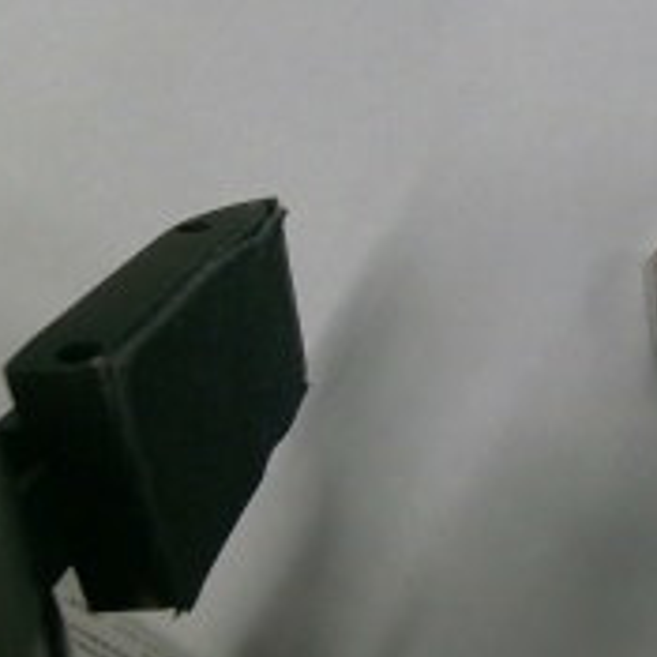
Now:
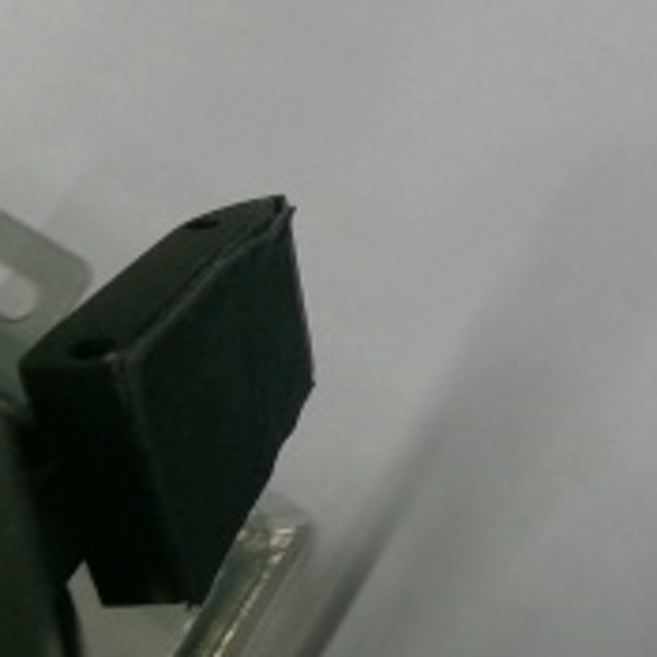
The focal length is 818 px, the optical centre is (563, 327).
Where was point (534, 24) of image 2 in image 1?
[549, 27]
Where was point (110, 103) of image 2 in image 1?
out of view
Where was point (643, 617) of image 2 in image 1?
out of view
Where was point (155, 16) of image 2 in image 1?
[31, 16]
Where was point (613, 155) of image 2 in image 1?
out of view
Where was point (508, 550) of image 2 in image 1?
out of view
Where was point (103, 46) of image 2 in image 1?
out of view
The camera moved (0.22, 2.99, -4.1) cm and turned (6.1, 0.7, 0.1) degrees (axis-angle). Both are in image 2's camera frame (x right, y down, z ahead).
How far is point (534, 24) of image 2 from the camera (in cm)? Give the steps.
Same point in image 1: (549, 27)
Lens distortion: small
Without the rotation = (549, 27) rotated by (-6.1, -0.7, -0.1) degrees = (539, 122)
Shift in y = 122 − 24 = 98 px
Pixels from centre = 122 − 327 = -205 px
Depth = (focal length × move down − pixels from centre × move ahead) ÷ shift = (818 × 2.99 − (-205) × (-4.1)) ÷ 98 = (2445.82 − 840.5) ÷ 98 = 1605.32 ÷ 98 = 16.4 cm
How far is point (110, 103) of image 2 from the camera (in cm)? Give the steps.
Same point in image 1: out of view, so can't triangulate
Estimated depth ≈ 16.1 cm
